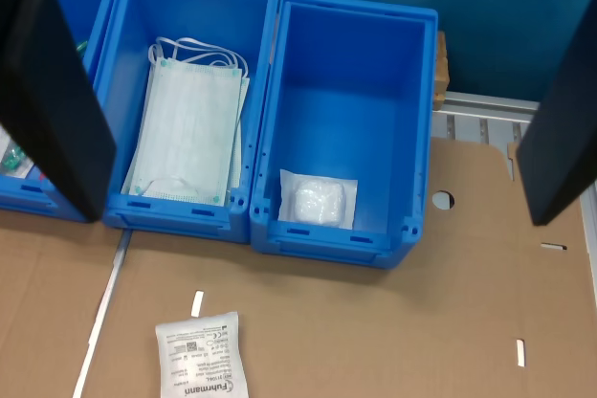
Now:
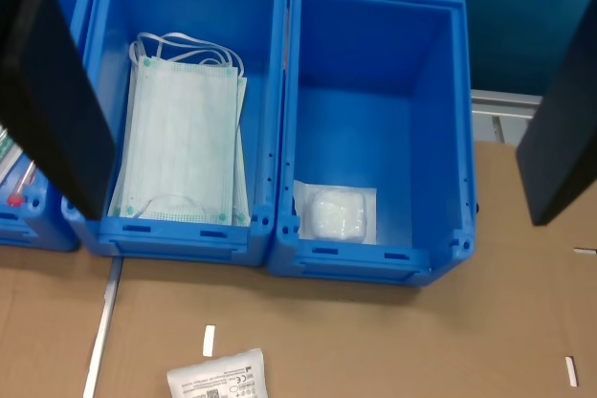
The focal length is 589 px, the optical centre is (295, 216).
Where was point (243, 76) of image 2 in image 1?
[247, 76]
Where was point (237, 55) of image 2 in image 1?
[243, 58]
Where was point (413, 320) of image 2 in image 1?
[379, 298]
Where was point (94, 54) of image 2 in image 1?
[109, 54]
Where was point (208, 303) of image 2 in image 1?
[199, 272]
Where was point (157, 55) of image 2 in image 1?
[173, 57]
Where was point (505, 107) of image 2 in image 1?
[493, 111]
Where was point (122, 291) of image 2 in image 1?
[129, 258]
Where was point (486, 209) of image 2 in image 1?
[462, 203]
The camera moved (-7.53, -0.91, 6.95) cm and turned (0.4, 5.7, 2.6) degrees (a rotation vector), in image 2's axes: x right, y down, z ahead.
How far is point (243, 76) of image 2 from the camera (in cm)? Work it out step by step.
Same point in image 1: (247, 76)
Lens distortion: small
With the camera's turn undone = (247, 76) rotated by (-0.4, -5.7, -2.6) degrees = (181, 82)
Parallax in x = 181 - 243 = -62 px
Pixels from centre = 181 - 295 = -114 px
Depth = (focal length × move right - pixels from centre × move ahead) / parallax = (589 × (-7.53) - (-114) × 6.95) / (-62) = (-4435.17 - (-792.3)) / (-62) = -3642.87 / (-62) = 58.8 cm
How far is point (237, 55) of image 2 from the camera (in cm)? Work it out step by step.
Same point in image 1: (243, 58)
Lens distortion: small
With the camera's turn undone = (243, 58) rotated by (-0.4, -5.7, -2.6) degrees = (176, 64)
Parallax in x = 176 - 237 = -61 px
Pixels from centre = 176 - 295 = -119 px
Depth = (focal length × move right - pixels from centre × move ahead) / parallax = (589 × (-7.53) - (-119) × 6.95) / (-61) = (-4435.17 - (-827.05)) / (-61) = -3608.12 / (-61) = 59.1 cm
